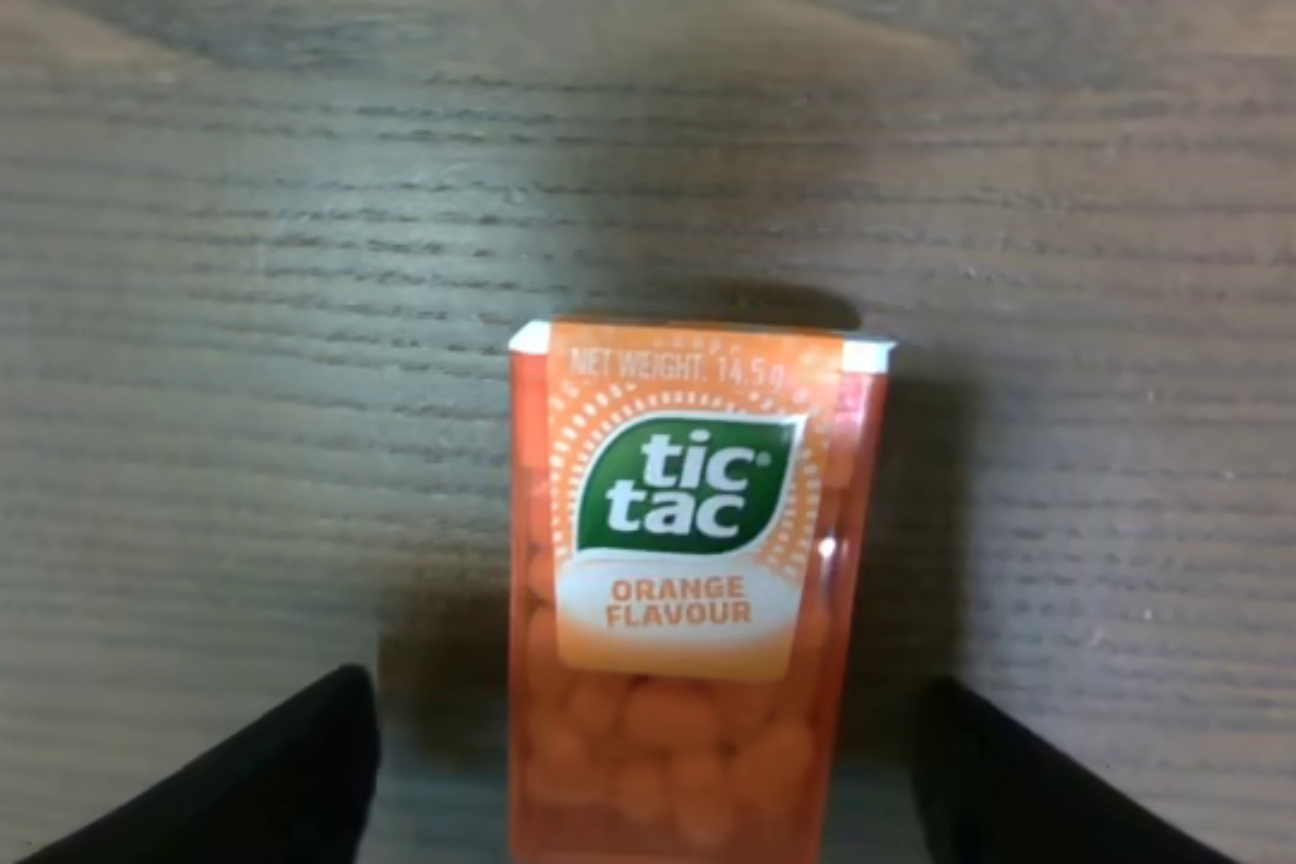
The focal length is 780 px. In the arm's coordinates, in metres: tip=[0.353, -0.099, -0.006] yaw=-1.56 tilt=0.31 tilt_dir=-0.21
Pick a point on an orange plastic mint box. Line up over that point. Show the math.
Orange plastic mint box: pixel (694, 598)
Going straight down, the gripper lands at: (630, 721)
Gap right in the picture ≈ 0.007 m
Gap up in the picture ≈ 0.021 m
Picture right, in the arm's axes = (cos(yaw), sin(yaw)) = (cos(-1.56), sin(-1.56)) = (0.011, -1.000)
Picture up, in the arm's axes = (-sin(yaw), cos(yaw)) = (1.000, 0.011)
Move = gap right * picture right + gap up * picture up = 0.007 * (0.011, -1.000) + 0.021 * (1.000, 0.011) = (0.021, -0.007) m
Target = tip + move = (0.353, -0.099) + (0.021, -0.007) = (0.374, -0.106) m
Length of the move = sqrt(0.021^2 + (-0.007)^2) = 0.022 m
Lined up already (within 0.02 m)? 0.022 >= 0.02, so no
